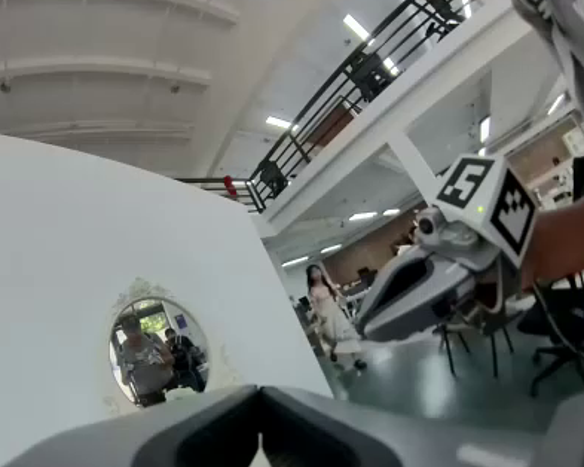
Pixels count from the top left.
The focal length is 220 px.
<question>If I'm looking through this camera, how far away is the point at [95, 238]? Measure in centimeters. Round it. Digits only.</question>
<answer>88</answer>
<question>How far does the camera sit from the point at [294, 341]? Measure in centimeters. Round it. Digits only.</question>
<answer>140</answer>
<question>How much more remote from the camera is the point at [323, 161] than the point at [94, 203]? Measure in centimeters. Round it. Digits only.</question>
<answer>271</answer>
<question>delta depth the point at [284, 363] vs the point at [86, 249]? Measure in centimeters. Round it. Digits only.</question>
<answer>42</answer>
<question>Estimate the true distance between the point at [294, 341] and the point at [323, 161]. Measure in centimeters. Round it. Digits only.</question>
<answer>300</answer>
